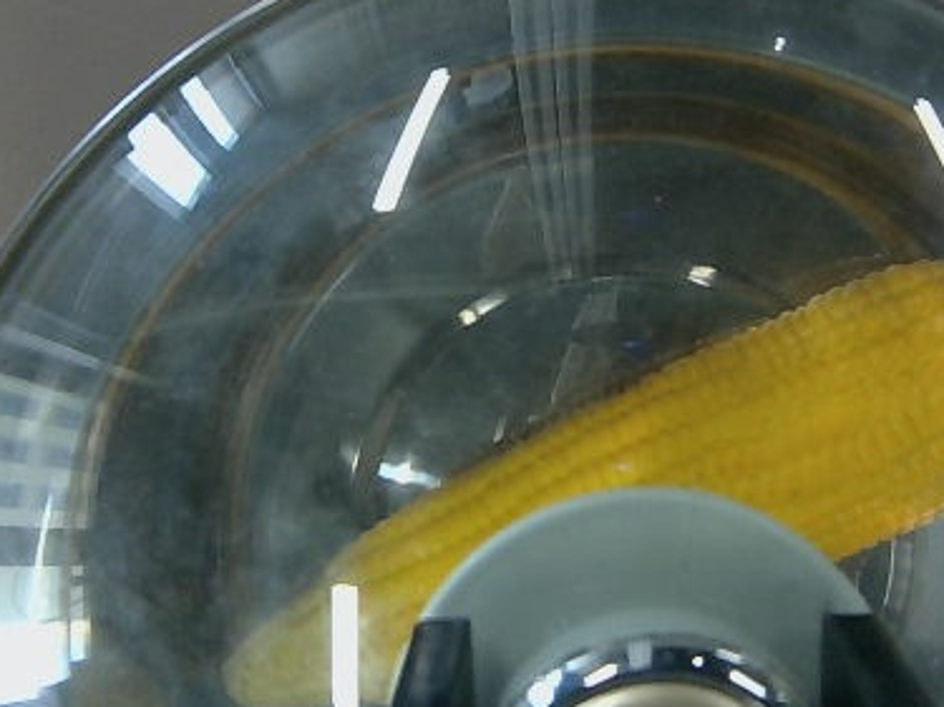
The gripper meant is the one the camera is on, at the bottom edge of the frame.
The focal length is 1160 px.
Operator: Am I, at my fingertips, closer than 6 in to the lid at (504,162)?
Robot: Yes.
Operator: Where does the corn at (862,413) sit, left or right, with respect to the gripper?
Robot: right
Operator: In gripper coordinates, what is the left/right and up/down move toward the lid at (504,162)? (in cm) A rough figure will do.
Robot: left by 2, then up by 7
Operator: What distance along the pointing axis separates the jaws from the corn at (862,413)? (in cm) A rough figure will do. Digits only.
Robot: 7
